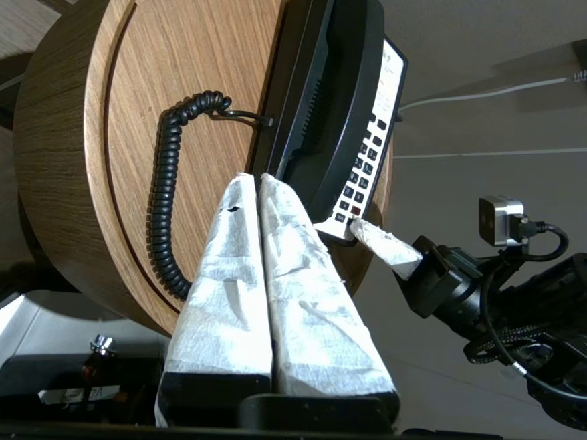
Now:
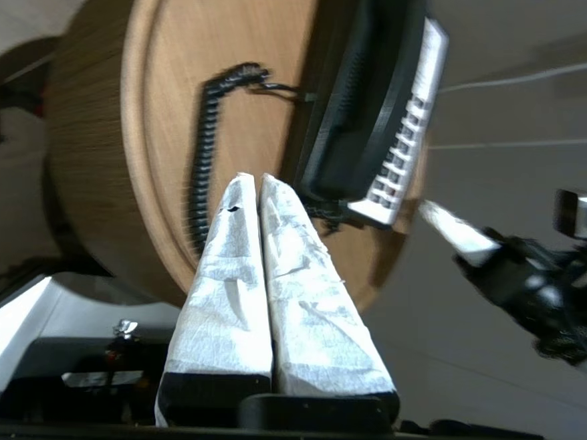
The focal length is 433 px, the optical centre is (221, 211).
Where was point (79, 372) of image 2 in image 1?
[55, 389]
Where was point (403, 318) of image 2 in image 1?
[380, 326]
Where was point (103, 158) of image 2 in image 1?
[67, 186]
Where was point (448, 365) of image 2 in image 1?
[424, 372]
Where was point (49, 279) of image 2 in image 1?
[23, 297]
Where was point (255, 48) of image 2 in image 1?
[218, 75]
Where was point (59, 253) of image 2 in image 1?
[34, 269]
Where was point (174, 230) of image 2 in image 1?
[138, 255]
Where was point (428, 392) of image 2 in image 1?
[405, 399]
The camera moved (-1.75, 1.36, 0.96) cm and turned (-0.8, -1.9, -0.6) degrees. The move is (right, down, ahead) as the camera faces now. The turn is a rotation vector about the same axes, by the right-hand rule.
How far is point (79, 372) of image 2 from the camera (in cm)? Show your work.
Same point in image 1: (55, 389)
Lens distortion: small
With the camera's turn undone = (55, 389) rotated by (0.8, 1.9, 0.6) degrees = (70, 378)
Disparity in x = 70 - 79 = -9 px, too small to triangulate
Depth by eye ≈ 67.3 cm
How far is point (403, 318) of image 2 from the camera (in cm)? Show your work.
Same point in image 1: (380, 326)
Lens distortion: small
With the camera's turn undone = (380, 326) rotated by (0.8, 1.9, 0.6) degrees = (395, 323)
Disparity in x = 395 - 403 = -8 px, too small to triangulate
Depth by eye ≈ 106.1 cm
